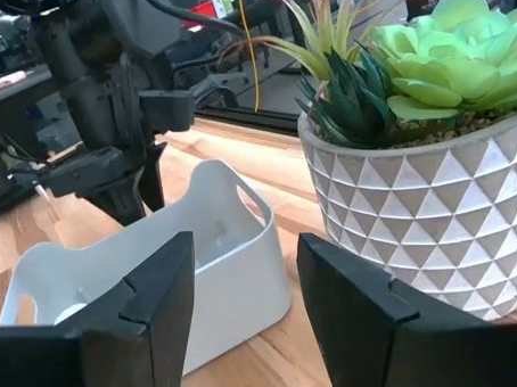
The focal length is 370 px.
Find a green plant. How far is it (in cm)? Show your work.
Pixel: (344, 106)
Endpoints: (344, 59), (348, 146)
Span in pixels = sqrt((348 - 344)**2 + (146 - 59)**2) = 87 px
True span ~ 4.6 cm
Distance = focal length * true span / span in pixels = 370 * 4.6 / 87 = 19.6 cm
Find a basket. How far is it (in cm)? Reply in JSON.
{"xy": [64, 277], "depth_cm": 33.5}
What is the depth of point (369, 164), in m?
0.179
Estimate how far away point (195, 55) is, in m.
3.187
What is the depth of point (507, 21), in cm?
17.7
